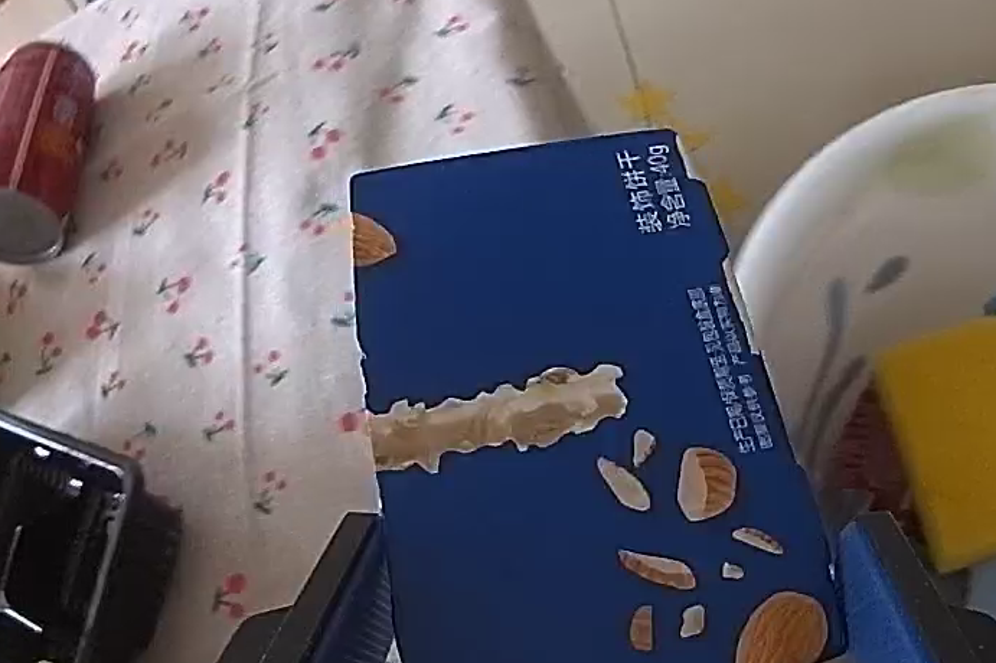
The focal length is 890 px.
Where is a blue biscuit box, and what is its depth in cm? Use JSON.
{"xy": [603, 535], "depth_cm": 11.2}
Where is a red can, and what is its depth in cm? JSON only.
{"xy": [19, 190], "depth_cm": 27.7}
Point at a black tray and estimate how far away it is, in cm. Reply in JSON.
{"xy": [58, 522], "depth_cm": 24.1}
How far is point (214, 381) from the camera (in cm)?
26.2
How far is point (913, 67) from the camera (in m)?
0.657
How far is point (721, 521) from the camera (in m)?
0.115
